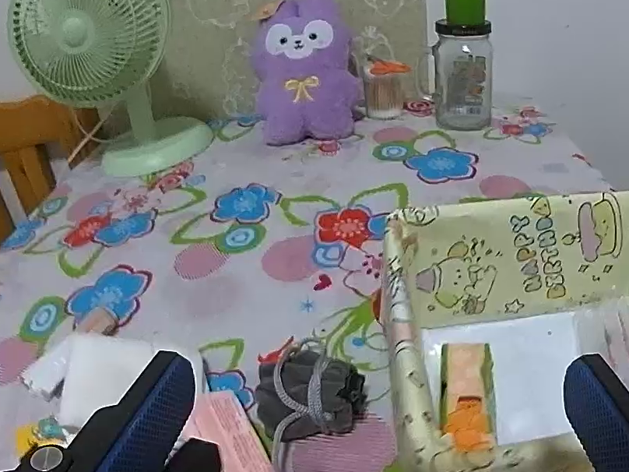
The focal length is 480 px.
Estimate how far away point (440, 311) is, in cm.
29.4
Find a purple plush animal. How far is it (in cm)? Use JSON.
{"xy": [305, 74], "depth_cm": 58.6}
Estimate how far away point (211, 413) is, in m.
0.250
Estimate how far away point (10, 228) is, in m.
0.794
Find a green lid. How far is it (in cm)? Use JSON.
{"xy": [465, 5], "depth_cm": 53.7}
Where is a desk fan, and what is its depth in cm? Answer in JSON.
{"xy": [91, 35], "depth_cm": 43.6}
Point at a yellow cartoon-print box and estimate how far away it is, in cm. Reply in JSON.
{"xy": [585, 253], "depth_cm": 27.8}
